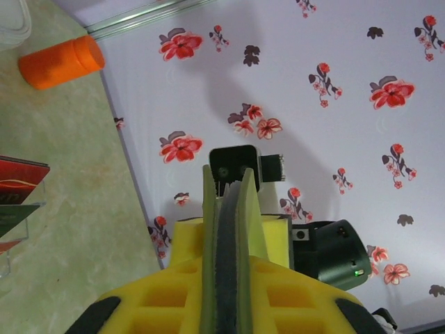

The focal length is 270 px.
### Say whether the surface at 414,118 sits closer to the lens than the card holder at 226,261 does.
no

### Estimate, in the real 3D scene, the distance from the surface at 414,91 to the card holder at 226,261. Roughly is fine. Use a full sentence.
Measured point to point, the surface at 414,91 and the card holder at 226,261 are 85 cm apart.

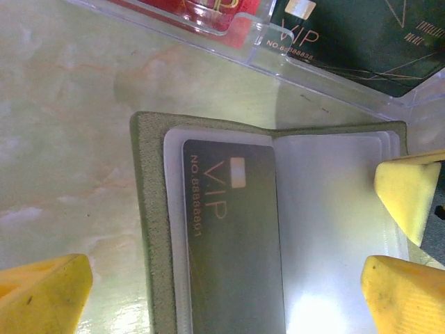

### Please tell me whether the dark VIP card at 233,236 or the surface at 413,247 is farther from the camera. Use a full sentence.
Of the pair the dark VIP card at 233,236 and the surface at 413,247, the one farther out is the surface at 413,247.

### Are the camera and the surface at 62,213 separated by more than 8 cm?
yes

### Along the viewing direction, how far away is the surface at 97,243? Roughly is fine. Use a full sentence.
From the lens, the surface at 97,243 is about 13 cm away.

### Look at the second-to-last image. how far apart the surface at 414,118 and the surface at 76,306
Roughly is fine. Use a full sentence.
The straight-line distance between the surface at 414,118 and the surface at 76,306 is 85 cm.

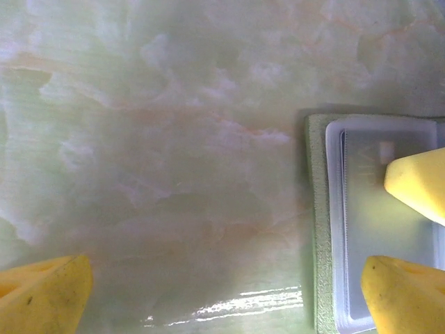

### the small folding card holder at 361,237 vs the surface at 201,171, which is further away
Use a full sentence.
As for the small folding card holder at 361,237 and the surface at 201,171, the farther away is the small folding card holder at 361,237.

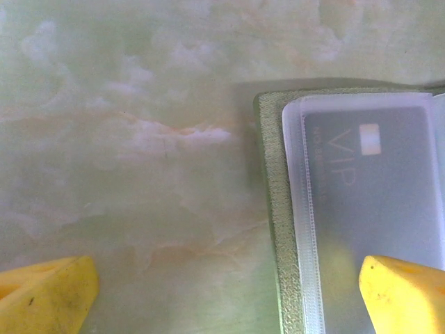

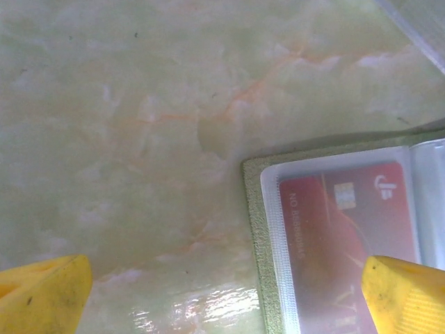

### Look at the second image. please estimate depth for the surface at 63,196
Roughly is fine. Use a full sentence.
From where the picture was taken, the surface at 63,196 is about 13 cm away.

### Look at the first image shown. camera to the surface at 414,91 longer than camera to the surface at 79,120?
yes

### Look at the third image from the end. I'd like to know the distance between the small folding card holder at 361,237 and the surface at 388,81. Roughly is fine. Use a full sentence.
As the crow flies, the small folding card holder at 361,237 to the surface at 388,81 is 9 cm.

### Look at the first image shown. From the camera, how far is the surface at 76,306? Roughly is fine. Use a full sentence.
Looking through the camera, the surface at 76,306 is about 37 cm away.

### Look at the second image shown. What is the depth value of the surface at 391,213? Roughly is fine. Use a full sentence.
The depth of the surface at 391,213 is 12 cm.

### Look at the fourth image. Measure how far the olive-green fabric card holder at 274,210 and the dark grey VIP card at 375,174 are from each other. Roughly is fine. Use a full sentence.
The olive-green fabric card holder at 274,210 and the dark grey VIP card at 375,174 are 4 cm apart.

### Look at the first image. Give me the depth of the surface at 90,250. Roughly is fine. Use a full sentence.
The distance between the lens and the surface at 90,250 is 44 cm.

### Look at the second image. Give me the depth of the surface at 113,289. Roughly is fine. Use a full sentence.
The camera's distance to the surface at 113,289 comes out to 13 cm.

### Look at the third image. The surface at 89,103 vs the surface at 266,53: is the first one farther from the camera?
no

